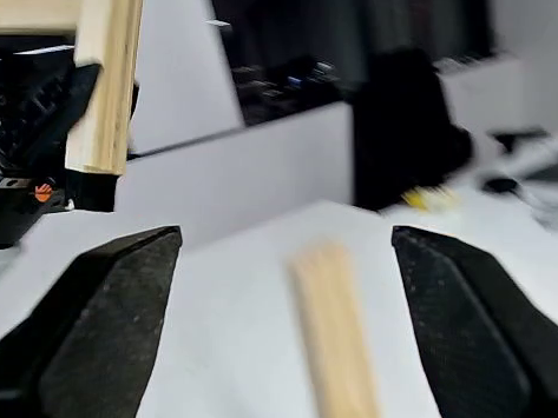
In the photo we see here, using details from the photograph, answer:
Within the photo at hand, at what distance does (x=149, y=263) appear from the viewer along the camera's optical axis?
0.084m

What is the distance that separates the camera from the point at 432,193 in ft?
2.475

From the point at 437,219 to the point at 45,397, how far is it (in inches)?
29.91

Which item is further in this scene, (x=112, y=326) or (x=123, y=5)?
(x=123, y=5)

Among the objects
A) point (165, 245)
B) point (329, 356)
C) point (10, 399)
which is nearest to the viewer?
point (10, 399)

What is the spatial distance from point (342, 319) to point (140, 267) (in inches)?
5.46

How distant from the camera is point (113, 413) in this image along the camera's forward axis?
69 millimetres

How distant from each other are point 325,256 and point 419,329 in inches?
4.29

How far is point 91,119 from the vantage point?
0.218 metres

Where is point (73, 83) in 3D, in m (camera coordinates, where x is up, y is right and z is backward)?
(0.073, -0.118, -0.215)

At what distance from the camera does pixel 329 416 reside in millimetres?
194

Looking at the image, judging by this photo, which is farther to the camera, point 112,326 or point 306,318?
point 306,318

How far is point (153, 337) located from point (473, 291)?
0.070m

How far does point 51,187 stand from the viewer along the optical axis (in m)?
0.244

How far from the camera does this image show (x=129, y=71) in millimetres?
223

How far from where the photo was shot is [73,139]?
223 mm

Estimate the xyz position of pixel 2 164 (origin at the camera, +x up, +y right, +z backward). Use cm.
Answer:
(2.8, -17.1, -23.2)

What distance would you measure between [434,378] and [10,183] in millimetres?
264

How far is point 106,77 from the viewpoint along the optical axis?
216mm

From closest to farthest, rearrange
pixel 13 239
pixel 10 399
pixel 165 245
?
pixel 10 399 < pixel 165 245 < pixel 13 239

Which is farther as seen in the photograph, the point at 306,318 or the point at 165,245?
the point at 306,318

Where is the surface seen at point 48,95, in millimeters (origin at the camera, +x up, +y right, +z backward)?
(67, -135, -220)

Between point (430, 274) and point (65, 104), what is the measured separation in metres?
0.226
